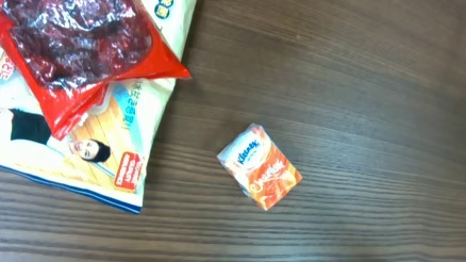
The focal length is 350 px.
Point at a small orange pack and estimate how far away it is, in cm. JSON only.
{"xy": [252, 158], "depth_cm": 32.7}
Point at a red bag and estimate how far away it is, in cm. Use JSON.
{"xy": [70, 25], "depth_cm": 22.1}
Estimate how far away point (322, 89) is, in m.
0.381
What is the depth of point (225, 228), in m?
0.359
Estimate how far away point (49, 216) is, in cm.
28.5
